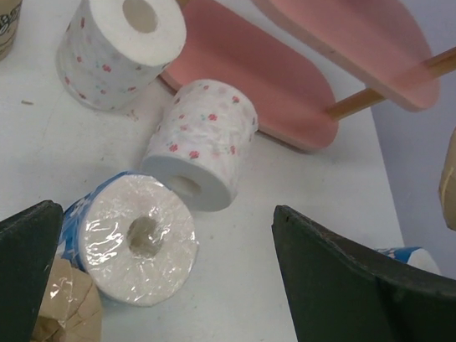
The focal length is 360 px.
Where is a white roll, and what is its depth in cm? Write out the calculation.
Pixel: (129, 242)
Endpoints: (94, 281), (173, 193)
Size in the image = √((173 − 94)² + (281 − 193)²) = 118 px
Real size ≈ 10.3 cm
Depth = focal length × real size ÷ size in the image = 360 × 10.3 ÷ 118 = 31.4 cm
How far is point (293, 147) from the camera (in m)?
0.609
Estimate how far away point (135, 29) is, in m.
0.347
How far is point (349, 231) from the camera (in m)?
0.631
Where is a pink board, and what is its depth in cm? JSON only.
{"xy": [233, 54], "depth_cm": 54.7}
